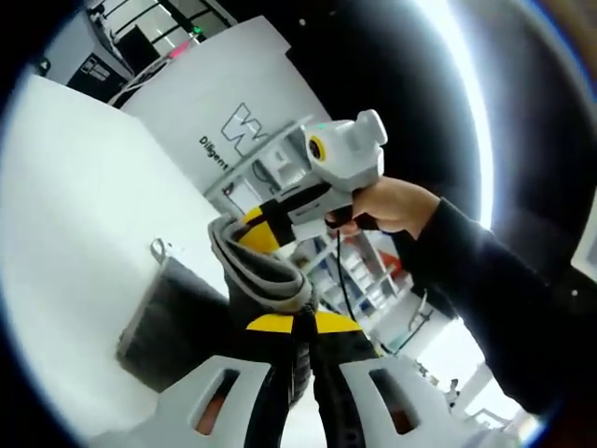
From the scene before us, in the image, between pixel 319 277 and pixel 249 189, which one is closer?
pixel 249 189

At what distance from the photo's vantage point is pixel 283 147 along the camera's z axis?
98.39 inches

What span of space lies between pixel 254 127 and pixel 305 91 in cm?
93.4

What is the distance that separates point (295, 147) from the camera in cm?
253.8

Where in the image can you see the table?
(84, 205)

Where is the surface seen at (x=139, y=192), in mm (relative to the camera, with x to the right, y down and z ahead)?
(-322, -61, 292)

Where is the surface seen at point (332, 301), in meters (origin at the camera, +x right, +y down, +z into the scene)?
(0.530, 1.341, 3.236)

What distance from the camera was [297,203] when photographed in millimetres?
221

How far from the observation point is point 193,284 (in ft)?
0.756

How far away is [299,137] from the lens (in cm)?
219.8

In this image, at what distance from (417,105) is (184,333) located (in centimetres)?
257.6

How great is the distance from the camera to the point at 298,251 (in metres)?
3.175

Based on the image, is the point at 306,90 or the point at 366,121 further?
the point at 306,90

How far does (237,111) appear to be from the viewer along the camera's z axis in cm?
213.7

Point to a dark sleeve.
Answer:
(494, 299)

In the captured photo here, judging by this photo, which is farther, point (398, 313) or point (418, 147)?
point (398, 313)

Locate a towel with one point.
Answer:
[266, 271]

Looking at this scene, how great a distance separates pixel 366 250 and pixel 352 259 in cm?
56.6

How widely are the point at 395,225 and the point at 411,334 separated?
2116 mm

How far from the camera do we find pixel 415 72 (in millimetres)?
1388
